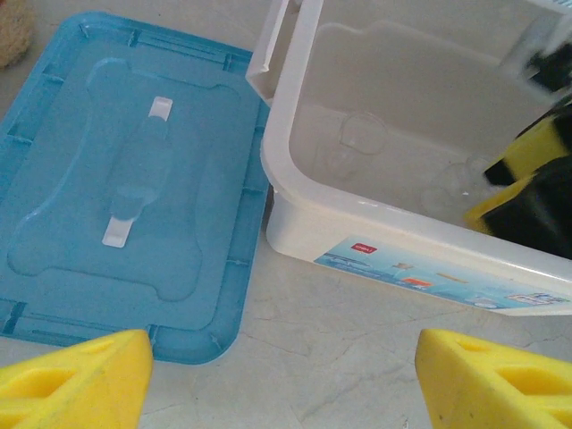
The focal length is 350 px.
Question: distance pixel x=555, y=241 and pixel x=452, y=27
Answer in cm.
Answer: Approx. 20.7 cm.

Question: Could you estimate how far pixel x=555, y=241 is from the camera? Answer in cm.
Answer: Approx. 19.4 cm.

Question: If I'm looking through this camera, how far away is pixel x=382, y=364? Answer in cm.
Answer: Approx. 31.7 cm.

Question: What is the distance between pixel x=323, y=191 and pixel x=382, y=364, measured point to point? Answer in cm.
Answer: Approx. 21.8 cm.

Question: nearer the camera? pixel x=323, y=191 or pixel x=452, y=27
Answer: Pixel x=323, y=191.

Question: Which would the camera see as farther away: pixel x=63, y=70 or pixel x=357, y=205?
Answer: Pixel x=63, y=70.

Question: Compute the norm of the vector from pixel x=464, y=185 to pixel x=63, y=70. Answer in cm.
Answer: Approx. 45.8 cm.

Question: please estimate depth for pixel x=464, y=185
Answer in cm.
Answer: Approx. 40.7 cm.

